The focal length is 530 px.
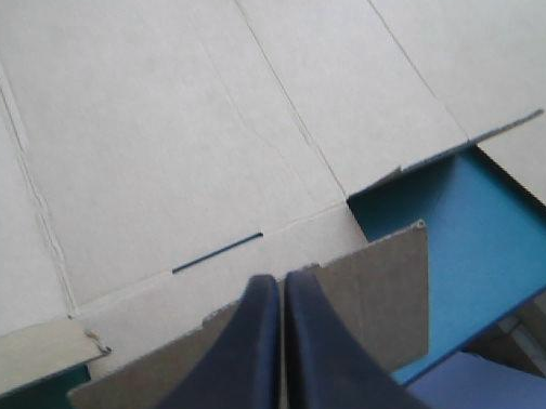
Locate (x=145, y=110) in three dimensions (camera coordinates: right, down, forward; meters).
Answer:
(-0.087, -0.064, 0.366)

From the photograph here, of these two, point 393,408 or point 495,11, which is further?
point 495,11

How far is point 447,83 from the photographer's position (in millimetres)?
413

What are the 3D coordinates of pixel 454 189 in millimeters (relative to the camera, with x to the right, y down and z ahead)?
(128, -11, 379)

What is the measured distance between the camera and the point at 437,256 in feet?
1.17

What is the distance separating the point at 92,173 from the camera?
1.130 feet

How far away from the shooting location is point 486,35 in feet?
1.44

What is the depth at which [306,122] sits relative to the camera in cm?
38.2

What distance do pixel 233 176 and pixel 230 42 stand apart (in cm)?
11.2

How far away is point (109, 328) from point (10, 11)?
23.7cm

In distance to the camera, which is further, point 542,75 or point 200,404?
point 542,75

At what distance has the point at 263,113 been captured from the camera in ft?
1.25

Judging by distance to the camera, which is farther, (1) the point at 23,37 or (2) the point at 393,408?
(1) the point at 23,37

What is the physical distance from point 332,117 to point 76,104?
177 millimetres

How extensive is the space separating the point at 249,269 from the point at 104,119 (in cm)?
14.1

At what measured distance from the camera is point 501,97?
414 mm

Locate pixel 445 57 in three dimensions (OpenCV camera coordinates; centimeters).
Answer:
(13.8, -11.8, 42.3)

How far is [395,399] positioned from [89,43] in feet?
1.20

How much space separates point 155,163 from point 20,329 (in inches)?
4.87

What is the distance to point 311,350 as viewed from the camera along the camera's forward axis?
0.09 m

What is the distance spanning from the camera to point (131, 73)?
0.38 metres
